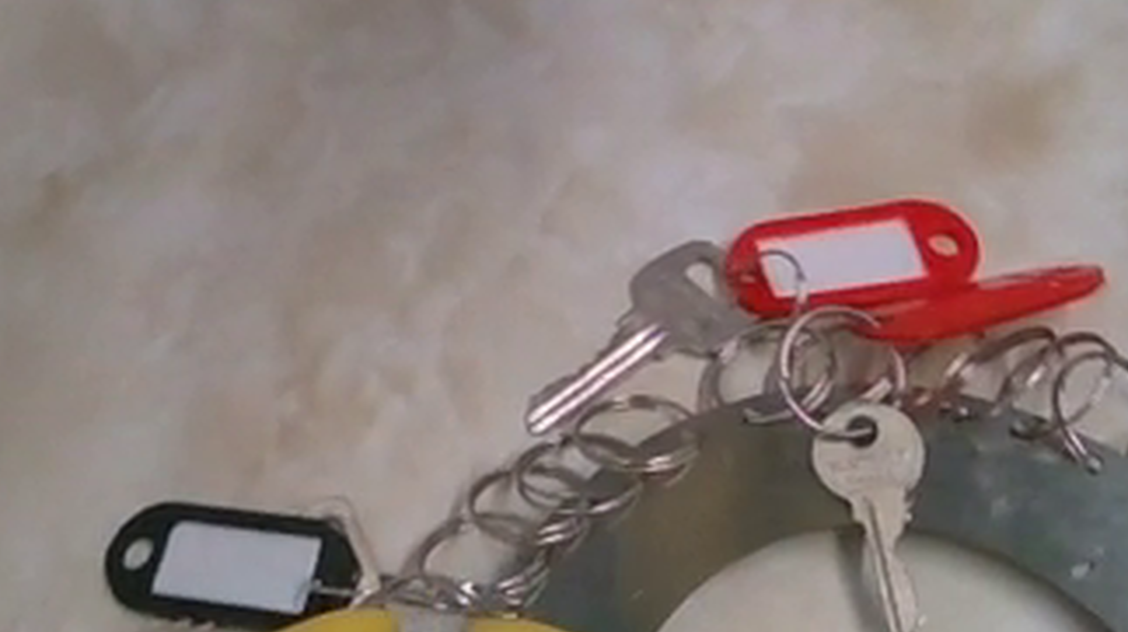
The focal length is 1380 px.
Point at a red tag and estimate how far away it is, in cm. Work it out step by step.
Position in the image: (902, 249)
Endpoints: (728, 277), (977, 239)
Apparent size = sqrt((977 - 728)^2 + (277 - 239)^2) = 252 px
True size ≈ 4.8 cm
Distance = focal length * true size / apparent size = 1380 * 4.8 / 252 = 26.3 cm
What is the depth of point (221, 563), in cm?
25.1
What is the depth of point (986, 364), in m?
0.250
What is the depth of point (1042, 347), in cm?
25.1
